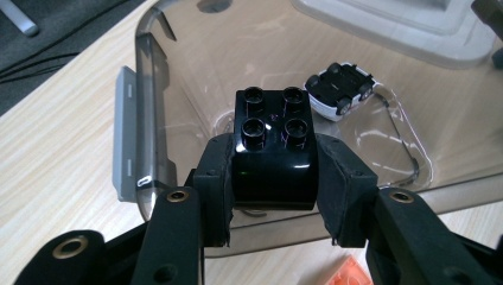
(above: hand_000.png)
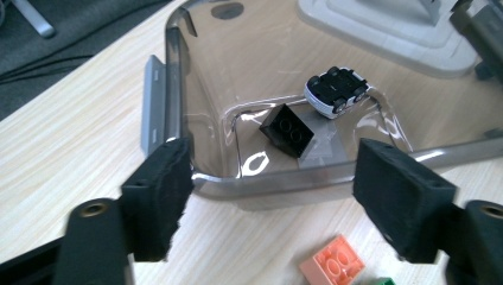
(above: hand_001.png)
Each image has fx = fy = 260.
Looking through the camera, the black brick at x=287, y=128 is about 258 mm away.
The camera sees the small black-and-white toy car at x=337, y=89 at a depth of 258 mm.
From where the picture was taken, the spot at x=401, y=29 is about 337 mm away.
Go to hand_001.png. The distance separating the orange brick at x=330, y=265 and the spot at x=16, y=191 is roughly 322 mm.
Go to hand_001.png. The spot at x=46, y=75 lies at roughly 1197 mm from the camera.
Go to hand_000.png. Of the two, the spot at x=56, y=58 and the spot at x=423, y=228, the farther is the spot at x=56, y=58.
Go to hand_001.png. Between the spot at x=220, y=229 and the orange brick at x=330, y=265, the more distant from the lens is the spot at x=220, y=229.
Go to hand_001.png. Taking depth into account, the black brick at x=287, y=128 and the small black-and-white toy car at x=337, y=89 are 64 mm apart.
